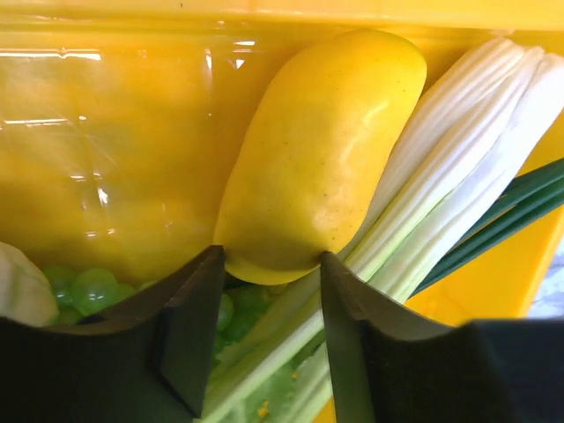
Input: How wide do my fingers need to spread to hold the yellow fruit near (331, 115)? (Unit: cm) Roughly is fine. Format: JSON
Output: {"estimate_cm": 6}
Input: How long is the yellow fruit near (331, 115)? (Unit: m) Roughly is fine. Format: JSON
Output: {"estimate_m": 0.11}
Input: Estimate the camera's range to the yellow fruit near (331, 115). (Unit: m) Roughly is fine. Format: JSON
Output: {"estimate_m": 0.12}
